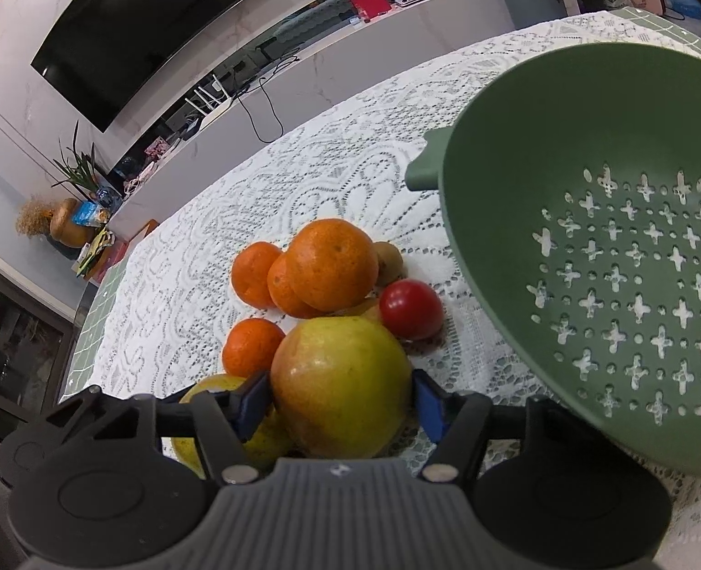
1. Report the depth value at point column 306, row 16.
48.2 in
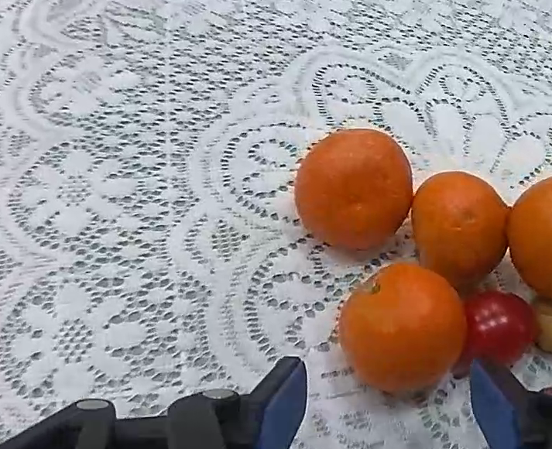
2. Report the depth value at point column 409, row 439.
7.4 in
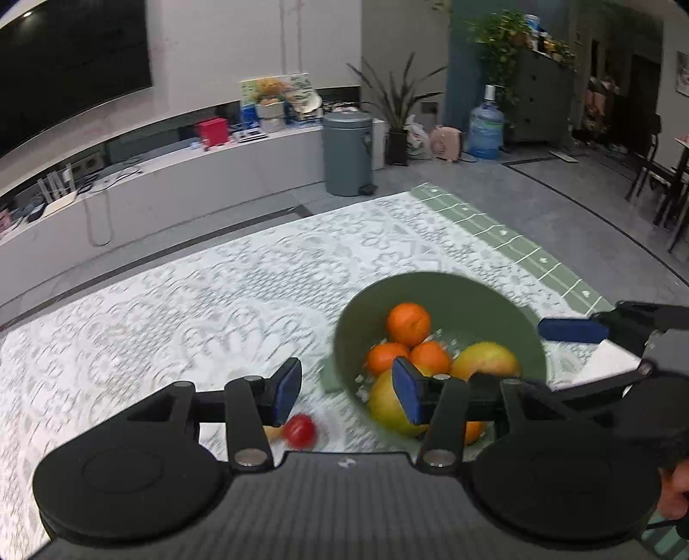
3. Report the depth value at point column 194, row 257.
19.5 in
